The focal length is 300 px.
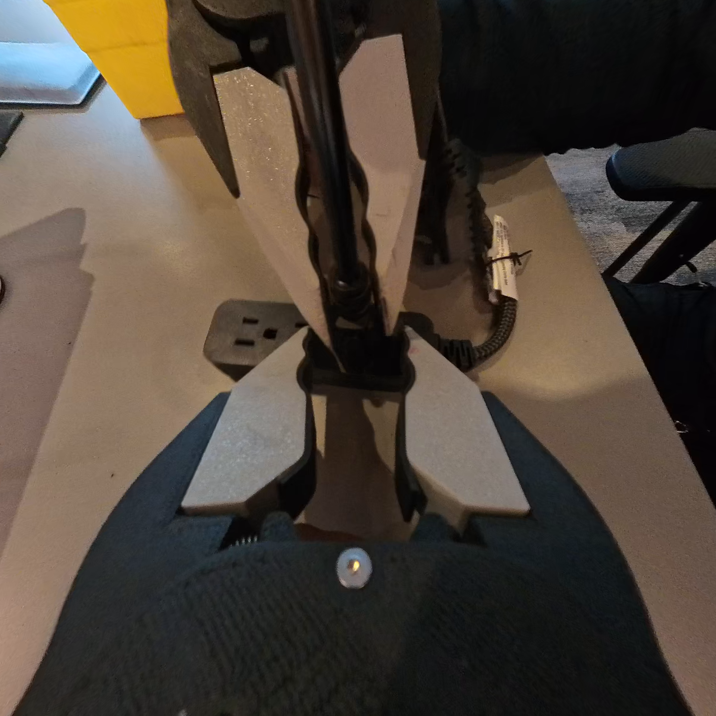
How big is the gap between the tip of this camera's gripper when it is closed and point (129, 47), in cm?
29.8

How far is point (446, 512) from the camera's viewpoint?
6.5cm

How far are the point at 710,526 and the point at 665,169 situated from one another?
0.347 meters

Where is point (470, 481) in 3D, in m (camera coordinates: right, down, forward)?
(0.025, 0.028, 0.068)

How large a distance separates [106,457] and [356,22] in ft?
0.735

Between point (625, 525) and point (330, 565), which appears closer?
point (330, 565)

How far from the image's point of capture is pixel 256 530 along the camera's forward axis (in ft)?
0.217

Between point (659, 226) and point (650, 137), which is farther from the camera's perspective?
point (659, 226)

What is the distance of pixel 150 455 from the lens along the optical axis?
160 mm

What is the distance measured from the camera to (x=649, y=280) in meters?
0.480

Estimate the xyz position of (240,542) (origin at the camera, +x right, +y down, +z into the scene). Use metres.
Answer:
(-0.024, 0.038, 0.062)

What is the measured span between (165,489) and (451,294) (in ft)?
0.581

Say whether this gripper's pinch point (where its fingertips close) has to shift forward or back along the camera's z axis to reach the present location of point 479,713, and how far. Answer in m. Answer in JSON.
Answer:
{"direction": "back", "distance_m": 0.116}

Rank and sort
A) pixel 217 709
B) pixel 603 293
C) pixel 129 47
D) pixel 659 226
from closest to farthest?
pixel 217 709
pixel 603 293
pixel 129 47
pixel 659 226

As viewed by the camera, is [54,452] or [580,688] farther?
[54,452]

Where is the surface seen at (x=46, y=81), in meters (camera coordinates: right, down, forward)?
(-0.319, -0.283, 0.308)

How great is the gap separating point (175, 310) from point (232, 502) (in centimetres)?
17.4

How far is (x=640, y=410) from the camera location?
0.158m

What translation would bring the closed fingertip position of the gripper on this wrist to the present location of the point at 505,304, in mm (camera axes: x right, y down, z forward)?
(87, -17, 24)

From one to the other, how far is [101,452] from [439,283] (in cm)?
21.8

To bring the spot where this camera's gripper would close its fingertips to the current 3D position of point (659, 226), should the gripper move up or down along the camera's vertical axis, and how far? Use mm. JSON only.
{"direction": "up", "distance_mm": 311}

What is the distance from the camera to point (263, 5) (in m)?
0.097

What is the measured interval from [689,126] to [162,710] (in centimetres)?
41.4

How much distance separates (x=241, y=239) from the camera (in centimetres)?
21.9

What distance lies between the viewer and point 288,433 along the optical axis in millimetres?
79

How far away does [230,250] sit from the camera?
215mm

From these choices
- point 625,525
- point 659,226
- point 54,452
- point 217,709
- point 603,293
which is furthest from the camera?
point 659,226
